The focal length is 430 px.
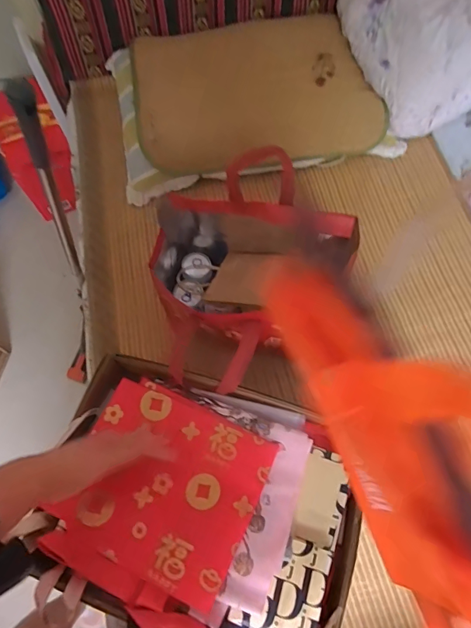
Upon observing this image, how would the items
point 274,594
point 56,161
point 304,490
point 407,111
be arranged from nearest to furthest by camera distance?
point 274,594, point 304,490, point 407,111, point 56,161

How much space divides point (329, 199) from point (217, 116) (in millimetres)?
342

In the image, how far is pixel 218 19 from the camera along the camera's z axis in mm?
1153

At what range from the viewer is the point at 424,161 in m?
1.058

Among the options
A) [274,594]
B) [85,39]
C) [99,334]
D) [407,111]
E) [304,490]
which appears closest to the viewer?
[274,594]

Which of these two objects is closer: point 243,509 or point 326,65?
point 243,509

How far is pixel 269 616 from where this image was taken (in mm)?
502

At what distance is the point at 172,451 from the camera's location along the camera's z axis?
57.0cm

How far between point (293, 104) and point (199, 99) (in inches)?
9.15

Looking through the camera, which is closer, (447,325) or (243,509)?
(243,509)

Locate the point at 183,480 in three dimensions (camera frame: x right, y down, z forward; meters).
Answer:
(-0.068, 0.218, 0.555)

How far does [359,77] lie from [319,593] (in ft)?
3.634

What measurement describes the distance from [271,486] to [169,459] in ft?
0.458

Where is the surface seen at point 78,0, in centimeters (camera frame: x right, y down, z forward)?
(-38.3, -76.2, 103.5)

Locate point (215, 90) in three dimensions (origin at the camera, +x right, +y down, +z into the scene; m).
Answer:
(-0.047, -0.531, 1.010)

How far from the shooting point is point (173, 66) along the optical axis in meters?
1.012

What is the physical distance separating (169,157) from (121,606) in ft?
2.903

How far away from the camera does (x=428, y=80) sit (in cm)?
94.4

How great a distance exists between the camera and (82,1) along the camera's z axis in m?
1.039

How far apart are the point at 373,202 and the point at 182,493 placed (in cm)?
83.6

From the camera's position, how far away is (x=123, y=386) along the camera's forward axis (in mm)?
613

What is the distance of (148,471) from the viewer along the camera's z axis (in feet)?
1.814

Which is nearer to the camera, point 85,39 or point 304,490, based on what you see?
point 304,490
